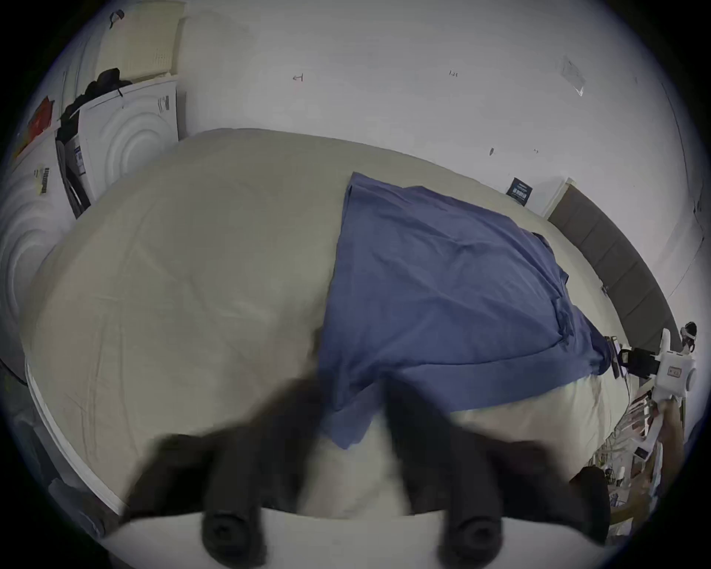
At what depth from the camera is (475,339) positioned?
0.643 ft

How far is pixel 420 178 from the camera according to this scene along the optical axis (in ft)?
1.885

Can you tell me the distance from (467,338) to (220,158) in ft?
2.229

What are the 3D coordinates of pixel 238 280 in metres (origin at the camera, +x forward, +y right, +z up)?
(0.209, -0.130, 0.005)

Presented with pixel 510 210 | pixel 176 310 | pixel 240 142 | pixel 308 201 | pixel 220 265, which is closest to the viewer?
pixel 176 310

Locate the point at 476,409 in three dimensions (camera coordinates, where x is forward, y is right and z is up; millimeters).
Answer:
(156, 115, -118)

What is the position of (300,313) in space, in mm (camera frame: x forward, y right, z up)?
(203, -55, -28)

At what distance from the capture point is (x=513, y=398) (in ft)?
0.539

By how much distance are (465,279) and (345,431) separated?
25.6 centimetres

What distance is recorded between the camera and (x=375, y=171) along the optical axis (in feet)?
1.688

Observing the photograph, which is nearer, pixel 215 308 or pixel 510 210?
pixel 215 308

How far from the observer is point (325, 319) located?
0.201m

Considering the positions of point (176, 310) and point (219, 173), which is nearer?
point (176, 310)

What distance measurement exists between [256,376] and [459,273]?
0.948 feet

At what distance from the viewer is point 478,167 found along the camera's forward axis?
0.860 metres

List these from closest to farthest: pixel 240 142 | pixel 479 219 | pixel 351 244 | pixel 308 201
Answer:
pixel 351 244 → pixel 308 201 → pixel 479 219 → pixel 240 142

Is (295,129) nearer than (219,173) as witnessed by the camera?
No

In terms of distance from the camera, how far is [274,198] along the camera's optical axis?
1.070 feet

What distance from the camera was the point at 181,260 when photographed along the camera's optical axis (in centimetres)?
20.6

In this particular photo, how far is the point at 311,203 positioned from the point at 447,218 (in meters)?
0.264

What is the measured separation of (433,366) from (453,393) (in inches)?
1.30

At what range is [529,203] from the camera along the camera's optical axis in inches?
37.44

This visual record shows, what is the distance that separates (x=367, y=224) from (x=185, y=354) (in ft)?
0.959
